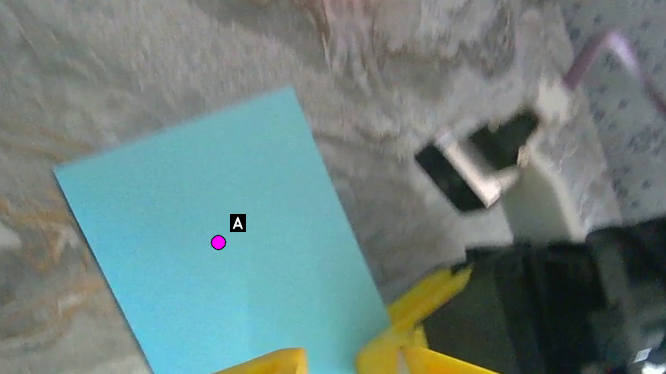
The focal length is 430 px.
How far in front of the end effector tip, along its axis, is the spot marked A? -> 3.9 inches in the pointing direction.
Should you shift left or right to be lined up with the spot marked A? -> Hmm, left.
